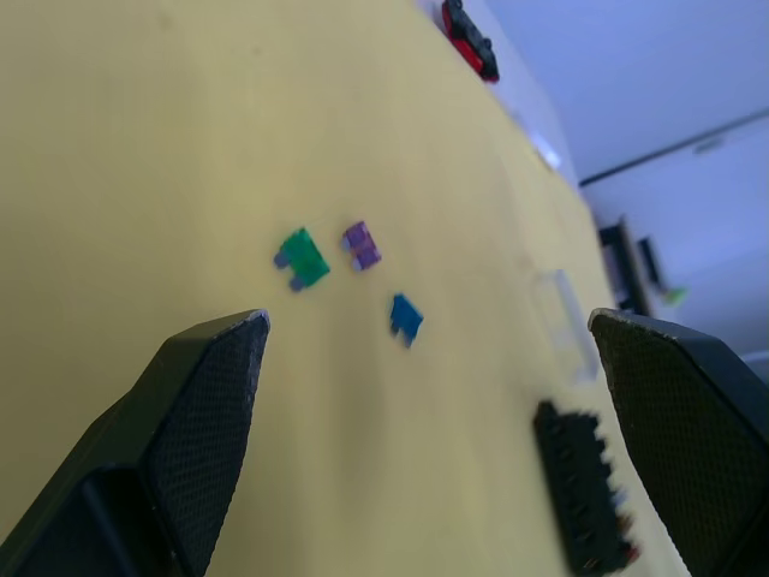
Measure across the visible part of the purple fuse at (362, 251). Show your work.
Real span ≈ 1.9 cm
Edges: (350, 227), (370, 267)
Apparent span = √((370 - 350)² + (267 - 227)²) = 45 px
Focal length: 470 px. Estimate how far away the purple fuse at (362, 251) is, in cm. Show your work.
Depth = focal length × real span / apparent span = 470 × 1.9 / 45 = 19.8 cm
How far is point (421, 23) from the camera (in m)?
0.404
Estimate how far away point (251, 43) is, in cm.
19.8
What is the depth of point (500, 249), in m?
0.368
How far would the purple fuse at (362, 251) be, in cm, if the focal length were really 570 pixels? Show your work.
Depth = focal length × real span / apparent span = 570 × 1.9 / 45 = 24.1 cm
